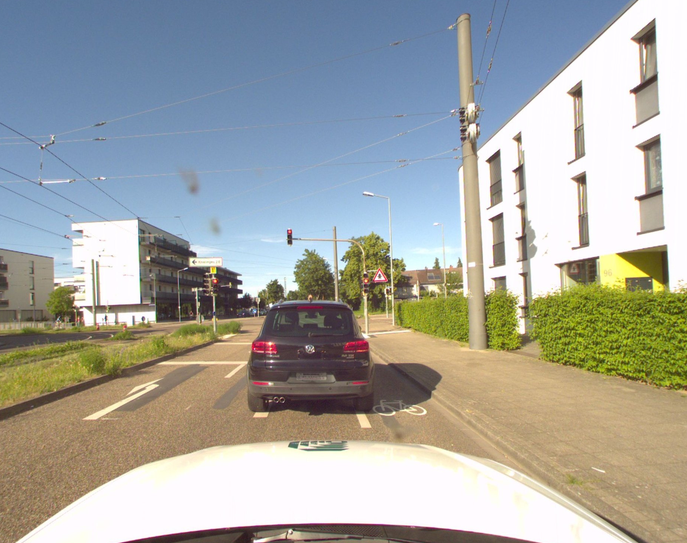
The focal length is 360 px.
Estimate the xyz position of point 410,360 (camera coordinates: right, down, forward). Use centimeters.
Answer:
(171, 230, 943)

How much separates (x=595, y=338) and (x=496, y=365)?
1897 millimetres

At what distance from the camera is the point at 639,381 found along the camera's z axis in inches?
252

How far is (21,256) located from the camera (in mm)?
59767

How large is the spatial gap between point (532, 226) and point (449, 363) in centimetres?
895

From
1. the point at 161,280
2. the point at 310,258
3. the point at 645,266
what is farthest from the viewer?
the point at 310,258

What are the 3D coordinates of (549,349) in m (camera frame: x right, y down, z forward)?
(4.59, 1.76, 8.45)

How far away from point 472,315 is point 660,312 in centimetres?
531

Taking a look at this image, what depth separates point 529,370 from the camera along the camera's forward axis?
747cm

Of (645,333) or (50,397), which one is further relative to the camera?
(645,333)

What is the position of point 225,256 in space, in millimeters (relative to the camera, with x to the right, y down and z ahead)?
(-6621, -782, 19640)

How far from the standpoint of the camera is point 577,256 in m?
12.7

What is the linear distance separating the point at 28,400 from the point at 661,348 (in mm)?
9873

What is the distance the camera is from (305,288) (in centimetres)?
6996

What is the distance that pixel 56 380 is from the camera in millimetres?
6267

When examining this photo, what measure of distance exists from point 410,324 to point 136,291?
4941 cm

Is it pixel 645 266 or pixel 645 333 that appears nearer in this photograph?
pixel 645 333

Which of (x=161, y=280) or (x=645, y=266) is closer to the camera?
(x=645, y=266)

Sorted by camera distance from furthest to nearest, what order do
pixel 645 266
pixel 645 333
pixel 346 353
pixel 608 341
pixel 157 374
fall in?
pixel 645 266 > pixel 157 374 > pixel 608 341 > pixel 645 333 > pixel 346 353

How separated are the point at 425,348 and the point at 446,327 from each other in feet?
10.3

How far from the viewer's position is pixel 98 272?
54.0 m

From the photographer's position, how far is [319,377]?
4871mm

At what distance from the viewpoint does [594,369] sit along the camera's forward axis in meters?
7.24
